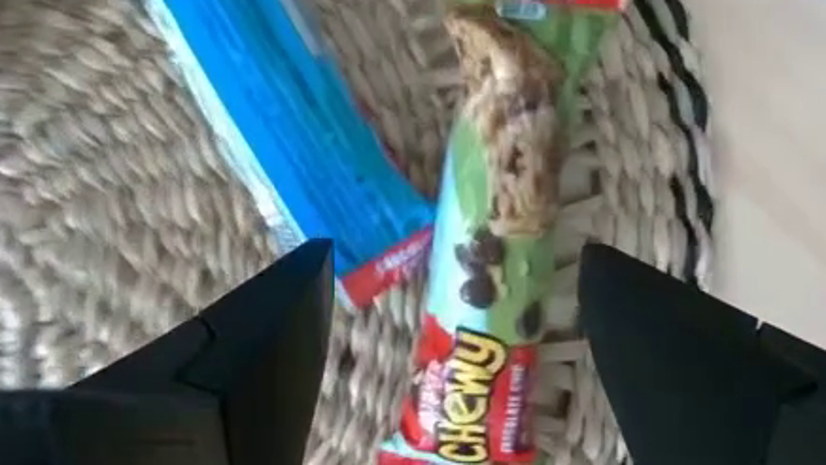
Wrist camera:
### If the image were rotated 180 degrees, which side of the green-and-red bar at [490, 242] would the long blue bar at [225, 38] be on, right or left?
right

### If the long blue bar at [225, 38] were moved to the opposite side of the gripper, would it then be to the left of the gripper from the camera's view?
no

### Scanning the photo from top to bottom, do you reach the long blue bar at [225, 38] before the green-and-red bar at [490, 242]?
yes

